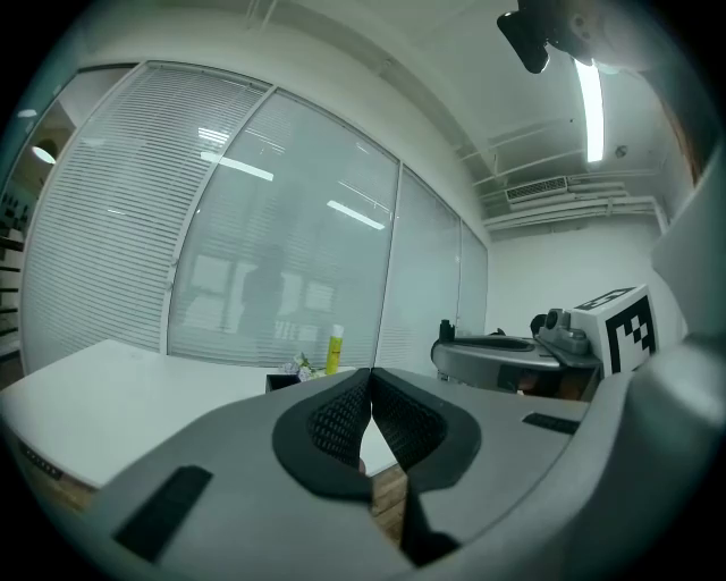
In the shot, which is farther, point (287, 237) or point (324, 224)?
point (324, 224)

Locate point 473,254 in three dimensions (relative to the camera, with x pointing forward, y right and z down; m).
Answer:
(2.105, 1.492, -0.452)

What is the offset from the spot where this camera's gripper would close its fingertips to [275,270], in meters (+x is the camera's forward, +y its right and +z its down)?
(0.618, -0.418, -0.131)

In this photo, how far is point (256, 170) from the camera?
2.137ft

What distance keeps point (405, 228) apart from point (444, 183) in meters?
1.063

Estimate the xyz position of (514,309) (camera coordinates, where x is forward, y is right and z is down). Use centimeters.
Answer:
(216.1, 232.5, 33.7)

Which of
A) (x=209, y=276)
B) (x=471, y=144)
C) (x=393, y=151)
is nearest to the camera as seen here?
(x=209, y=276)

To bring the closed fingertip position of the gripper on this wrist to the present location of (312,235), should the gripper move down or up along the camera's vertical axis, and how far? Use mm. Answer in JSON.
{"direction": "up", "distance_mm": 320}

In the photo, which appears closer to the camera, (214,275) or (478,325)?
(214,275)

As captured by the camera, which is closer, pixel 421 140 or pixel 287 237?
pixel 287 237

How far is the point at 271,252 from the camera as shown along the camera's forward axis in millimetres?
718

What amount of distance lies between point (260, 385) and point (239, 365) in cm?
19.8

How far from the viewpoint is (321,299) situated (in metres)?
0.863

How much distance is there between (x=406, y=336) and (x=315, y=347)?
2.272ft

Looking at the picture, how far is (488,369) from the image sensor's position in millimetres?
102

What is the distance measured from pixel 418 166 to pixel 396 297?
4.260 ft

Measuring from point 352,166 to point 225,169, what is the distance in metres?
0.737

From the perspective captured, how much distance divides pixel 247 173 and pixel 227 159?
0.423 feet

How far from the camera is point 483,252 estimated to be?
241.0 centimetres

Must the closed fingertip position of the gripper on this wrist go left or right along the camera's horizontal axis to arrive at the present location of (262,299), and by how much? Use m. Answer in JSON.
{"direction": "left", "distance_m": 0.463}

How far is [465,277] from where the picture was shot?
6.232ft

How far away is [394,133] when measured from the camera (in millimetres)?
1231

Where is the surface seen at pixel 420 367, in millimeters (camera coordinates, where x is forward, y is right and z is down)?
(1349, 472, 680)

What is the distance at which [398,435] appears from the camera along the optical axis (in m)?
0.073

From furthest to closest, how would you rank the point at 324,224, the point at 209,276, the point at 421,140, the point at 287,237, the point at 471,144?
the point at 471,144 > the point at 421,140 > the point at 324,224 > the point at 287,237 > the point at 209,276

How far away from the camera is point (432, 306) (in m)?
1.450

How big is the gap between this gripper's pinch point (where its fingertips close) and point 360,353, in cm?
95.4
